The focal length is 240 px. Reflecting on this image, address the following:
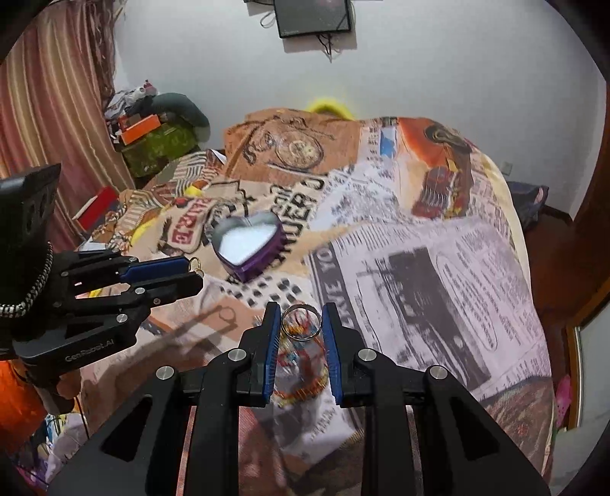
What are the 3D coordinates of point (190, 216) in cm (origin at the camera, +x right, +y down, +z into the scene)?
(-18.9, -6.4, 38.5)

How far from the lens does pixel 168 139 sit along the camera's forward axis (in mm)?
1319

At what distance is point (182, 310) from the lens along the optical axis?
10.39 inches

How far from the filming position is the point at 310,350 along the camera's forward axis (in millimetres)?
175

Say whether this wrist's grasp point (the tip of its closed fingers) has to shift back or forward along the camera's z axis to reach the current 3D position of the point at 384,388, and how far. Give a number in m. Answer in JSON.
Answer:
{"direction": "back", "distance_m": 0.069}

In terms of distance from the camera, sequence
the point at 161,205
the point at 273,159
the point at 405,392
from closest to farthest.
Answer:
the point at 405,392 → the point at 273,159 → the point at 161,205

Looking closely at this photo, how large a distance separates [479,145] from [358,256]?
1.441m

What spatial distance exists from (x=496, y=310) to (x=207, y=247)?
1.315 ft

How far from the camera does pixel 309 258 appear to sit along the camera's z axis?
25.0 centimetres

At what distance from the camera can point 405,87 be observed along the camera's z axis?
0.959 metres

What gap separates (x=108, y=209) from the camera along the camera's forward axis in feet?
2.846

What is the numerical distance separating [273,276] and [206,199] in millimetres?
270

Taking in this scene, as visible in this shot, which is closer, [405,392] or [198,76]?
[405,392]

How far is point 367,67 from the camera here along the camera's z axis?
945mm

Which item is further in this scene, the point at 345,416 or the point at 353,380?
the point at 345,416

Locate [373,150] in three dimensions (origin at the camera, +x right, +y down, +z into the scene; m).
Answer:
(0.213, -0.284, 0.596)

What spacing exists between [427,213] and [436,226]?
6.0cm

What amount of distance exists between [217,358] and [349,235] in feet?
0.714

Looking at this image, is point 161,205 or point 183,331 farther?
point 161,205

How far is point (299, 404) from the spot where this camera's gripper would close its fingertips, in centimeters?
6.9

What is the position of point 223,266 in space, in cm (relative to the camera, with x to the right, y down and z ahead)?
(-10.0, 1.9, 31.0)

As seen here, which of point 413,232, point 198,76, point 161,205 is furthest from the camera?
point 198,76

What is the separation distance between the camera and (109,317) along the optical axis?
94 mm

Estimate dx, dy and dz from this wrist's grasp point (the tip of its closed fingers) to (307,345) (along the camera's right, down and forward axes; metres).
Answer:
(0.007, 0.038, 0.050)

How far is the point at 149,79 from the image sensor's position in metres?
1.241

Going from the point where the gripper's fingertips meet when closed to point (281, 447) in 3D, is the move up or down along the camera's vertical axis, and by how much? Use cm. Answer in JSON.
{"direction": "down", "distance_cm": 8.3}

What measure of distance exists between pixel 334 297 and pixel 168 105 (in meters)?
1.652
